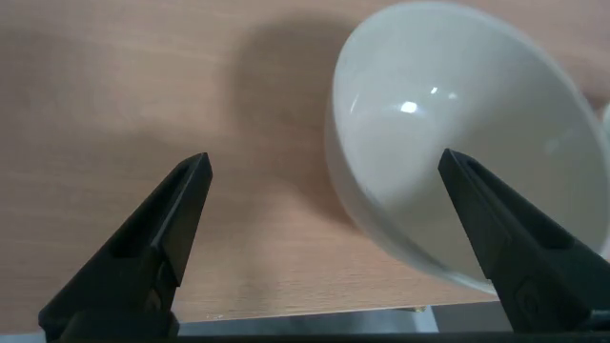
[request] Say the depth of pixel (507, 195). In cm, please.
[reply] The z-distance from the camera to pixel (507, 195) is 9.7 cm.
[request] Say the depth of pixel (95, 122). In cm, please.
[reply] The z-distance from the camera to pixel (95, 122) is 14.1 cm.
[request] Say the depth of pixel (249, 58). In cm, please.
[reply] The z-distance from the camera to pixel (249, 58) is 18.1 cm.
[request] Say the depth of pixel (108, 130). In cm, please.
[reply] The z-distance from the camera to pixel (108, 130) is 14.2 cm.
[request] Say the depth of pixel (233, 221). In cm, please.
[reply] The z-distance from the camera to pixel (233, 221) is 14.3 cm.
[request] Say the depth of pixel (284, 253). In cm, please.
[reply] The z-distance from the camera to pixel (284, 253) is 14.3 cm.
